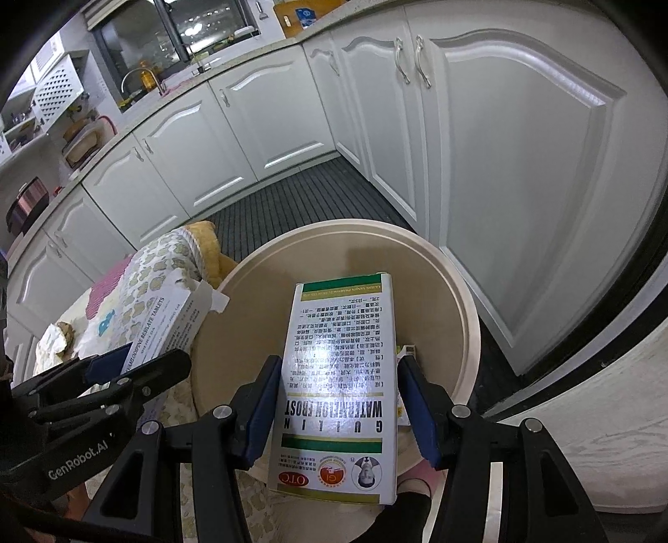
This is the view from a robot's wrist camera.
> From the round beige plastic bin at (459, 293), how far is the point at (275, 195)?
125.7 cm
> Which has the larger depth value, the round beige plastic bin at (459, 293) or the point at (349, 245)?
the point at (349, 245)
> What's farther from the viewpoint: the dark ribbed floor mat at (292, 201) or the point at (506, 352)?
the dark ribbed floor mat at (292, 201)
> Checking: how far is the point at (362, 477) from my camera right now?
7.9 cm
> I need to know which of the point at (151, 302) and the point at (202, 246) is farther from the camera.
the point at (202, 246)
